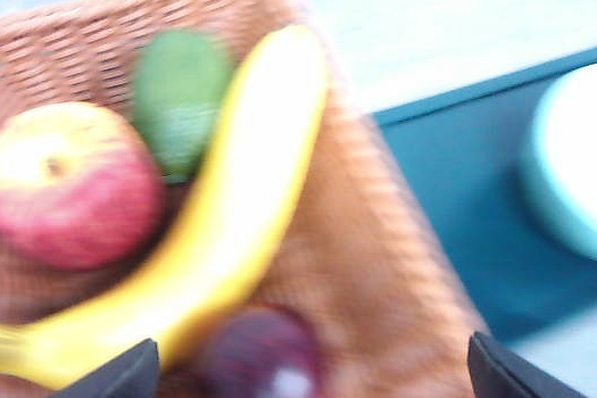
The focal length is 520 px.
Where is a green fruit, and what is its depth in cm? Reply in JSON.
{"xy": [180, 99], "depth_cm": 24.8}
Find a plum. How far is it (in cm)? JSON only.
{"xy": [263, 376], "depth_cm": 19.2}
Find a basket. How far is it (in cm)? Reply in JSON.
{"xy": [398, 329], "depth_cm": 23.4}
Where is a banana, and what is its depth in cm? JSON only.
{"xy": [217, 226], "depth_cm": 23.0}
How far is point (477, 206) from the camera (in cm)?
30.9
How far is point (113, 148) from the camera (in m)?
0.216
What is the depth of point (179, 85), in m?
0.249
